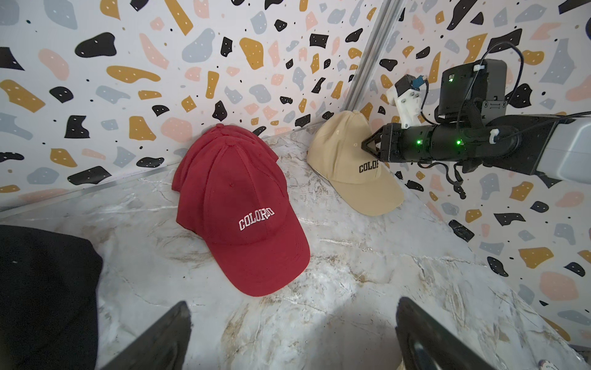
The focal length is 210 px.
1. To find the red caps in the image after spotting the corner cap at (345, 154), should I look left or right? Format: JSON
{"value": "left"}
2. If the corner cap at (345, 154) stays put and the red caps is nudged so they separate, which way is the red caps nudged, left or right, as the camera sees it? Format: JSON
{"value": "left"}
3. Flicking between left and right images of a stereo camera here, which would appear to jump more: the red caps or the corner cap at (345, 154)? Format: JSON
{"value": "the red caps"}
